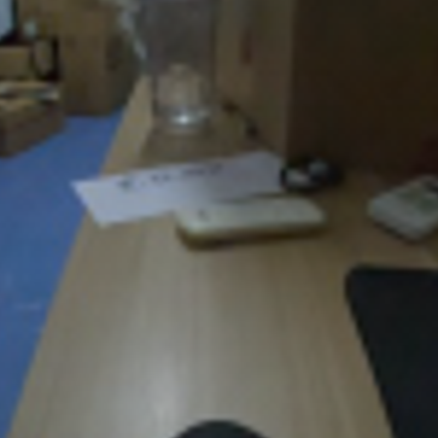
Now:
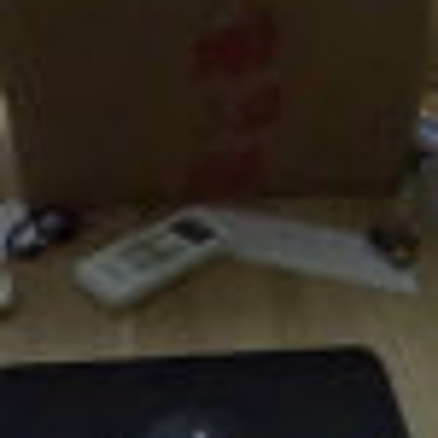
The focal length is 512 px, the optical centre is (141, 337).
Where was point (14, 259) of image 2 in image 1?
[296, 193]
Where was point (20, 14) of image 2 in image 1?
out of view
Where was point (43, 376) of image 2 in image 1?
[393, 278]
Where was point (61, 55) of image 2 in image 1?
[347, 24]
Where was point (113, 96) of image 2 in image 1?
[380, 69]
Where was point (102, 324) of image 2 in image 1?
[404, 250]
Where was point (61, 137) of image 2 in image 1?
[332, 95]
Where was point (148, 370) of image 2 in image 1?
out of view
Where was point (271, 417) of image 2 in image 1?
out of view
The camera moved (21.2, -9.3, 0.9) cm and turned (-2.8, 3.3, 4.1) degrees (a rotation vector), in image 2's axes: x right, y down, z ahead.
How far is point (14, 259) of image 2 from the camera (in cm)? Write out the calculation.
Same point in image 1: (296, 193)
Lens distortion: too large to triangulate
Depth ~ 42.9 cm
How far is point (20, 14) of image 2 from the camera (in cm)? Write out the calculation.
Same point in image 1: out of view, so can't triangulate
Depth ~ 33.6 cm
